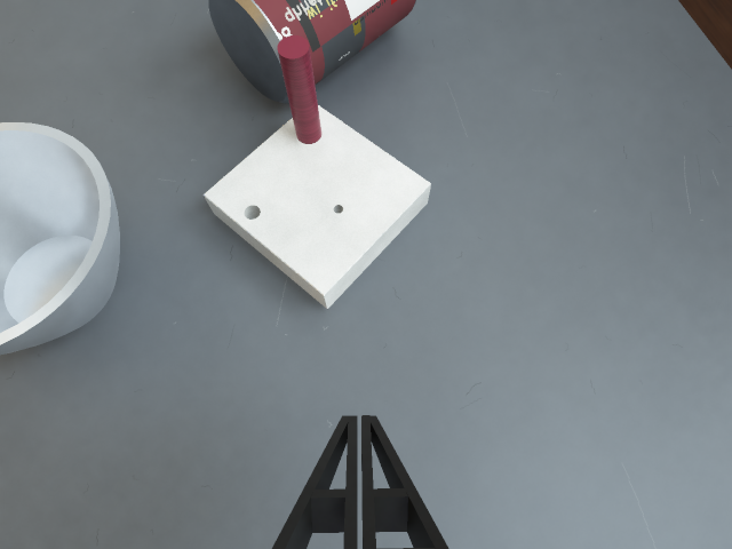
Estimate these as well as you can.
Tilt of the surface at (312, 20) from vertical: 36 deg
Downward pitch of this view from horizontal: 67 deg
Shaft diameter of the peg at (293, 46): 0.015 metres
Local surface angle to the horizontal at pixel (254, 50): 90 deg
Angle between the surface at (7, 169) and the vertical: 22 deg
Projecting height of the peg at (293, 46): 0.060 metres
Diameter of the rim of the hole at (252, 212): 0.009 metres
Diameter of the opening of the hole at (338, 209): 0.005 metres
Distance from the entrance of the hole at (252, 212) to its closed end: 0.012 metres
